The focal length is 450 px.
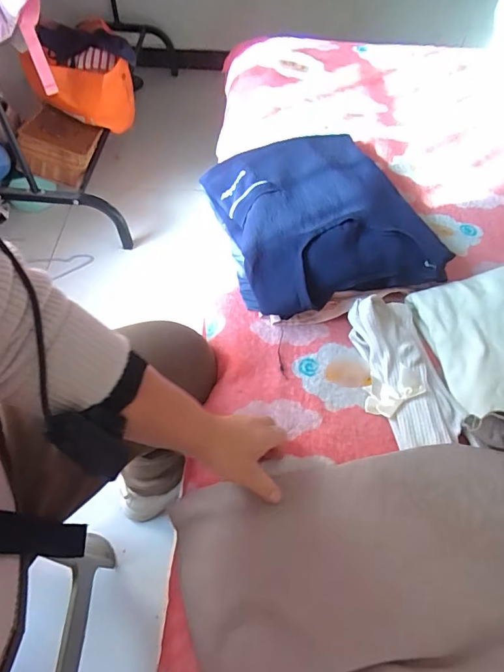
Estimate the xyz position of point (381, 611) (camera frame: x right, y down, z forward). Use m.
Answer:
(0.126, 0.267, 0.441)

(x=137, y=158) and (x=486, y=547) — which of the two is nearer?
(x=486, y=547)

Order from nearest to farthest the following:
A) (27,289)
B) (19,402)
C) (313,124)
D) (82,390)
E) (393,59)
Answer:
(27,289) → (82,390) → (19,402) → (313,124) → (393,59)

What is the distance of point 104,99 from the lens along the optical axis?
126.5cm

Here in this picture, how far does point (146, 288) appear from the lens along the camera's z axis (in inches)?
52.28

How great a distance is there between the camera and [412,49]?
3.583ft

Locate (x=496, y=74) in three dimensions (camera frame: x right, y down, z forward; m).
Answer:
(0.579, -0.619, 1.076)

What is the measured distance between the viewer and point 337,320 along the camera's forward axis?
66.5 centimetres

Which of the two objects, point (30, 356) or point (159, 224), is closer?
point (30, 356)

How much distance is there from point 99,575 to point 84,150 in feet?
3.310

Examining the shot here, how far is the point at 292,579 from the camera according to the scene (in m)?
0.459

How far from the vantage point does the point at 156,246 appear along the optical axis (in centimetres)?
130.9

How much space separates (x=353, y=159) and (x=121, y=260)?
2.471 ft

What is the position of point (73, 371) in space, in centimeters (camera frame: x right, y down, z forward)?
(-14.1, 2.8, 35.8)

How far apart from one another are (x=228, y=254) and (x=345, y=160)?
22.00 inches

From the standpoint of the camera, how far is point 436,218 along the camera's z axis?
814mm

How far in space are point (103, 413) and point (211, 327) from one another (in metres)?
0.297

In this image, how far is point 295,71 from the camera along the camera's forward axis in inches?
40.98

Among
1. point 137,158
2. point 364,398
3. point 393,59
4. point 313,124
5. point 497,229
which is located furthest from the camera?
point 137,158

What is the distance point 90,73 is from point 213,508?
3.946 feet

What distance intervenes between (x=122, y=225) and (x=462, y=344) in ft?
3.108

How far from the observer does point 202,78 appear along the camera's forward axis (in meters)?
1.732

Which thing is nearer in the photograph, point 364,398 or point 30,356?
point 30,356
